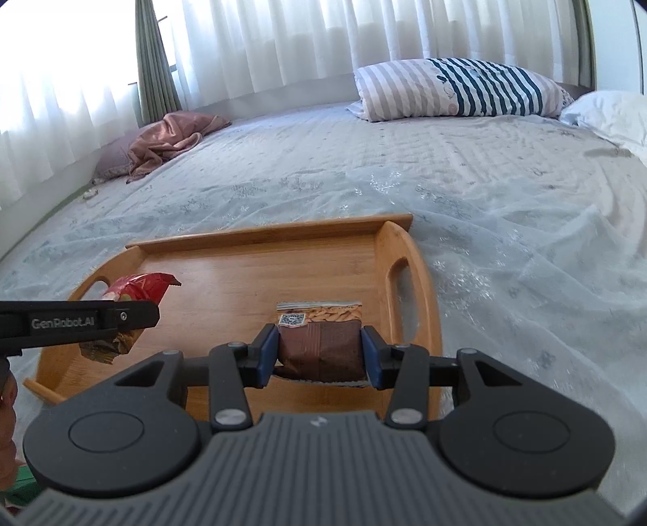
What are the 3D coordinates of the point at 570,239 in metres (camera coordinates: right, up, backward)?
(0.242, 0.018, -0.218)

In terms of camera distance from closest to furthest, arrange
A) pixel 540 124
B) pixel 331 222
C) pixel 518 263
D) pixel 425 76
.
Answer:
pixel 518 263
pixel 331 222
pixel 540 124
pixel 425 76

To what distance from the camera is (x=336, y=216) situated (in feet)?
1.175

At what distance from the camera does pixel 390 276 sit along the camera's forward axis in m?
0.241

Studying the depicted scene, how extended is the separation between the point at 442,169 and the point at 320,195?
9.03 inches

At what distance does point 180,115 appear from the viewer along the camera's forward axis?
3.958 ft

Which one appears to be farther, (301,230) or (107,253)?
(107,253)

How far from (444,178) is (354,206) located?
0.183 metres

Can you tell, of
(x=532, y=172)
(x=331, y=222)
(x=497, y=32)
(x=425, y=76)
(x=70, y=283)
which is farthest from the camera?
(x=497, y=32)

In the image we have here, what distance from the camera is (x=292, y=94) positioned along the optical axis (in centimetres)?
135.2

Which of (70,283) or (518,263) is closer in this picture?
(518,263)

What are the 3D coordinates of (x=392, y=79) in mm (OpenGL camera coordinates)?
(241, 600, -867)

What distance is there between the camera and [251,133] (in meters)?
1.032

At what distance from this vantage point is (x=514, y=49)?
3.145 ft

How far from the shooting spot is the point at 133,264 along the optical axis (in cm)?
33.5

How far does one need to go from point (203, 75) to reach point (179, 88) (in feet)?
0.505

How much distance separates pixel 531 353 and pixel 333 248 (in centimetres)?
20.5

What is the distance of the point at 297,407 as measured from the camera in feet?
0.557

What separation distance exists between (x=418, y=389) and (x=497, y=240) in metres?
0.217

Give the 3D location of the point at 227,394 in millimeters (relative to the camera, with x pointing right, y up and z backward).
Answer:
(-23, -33, -66)

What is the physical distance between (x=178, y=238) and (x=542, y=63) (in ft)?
5.586

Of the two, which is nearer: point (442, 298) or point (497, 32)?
point (442, 298)

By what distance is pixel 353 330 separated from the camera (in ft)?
0.418
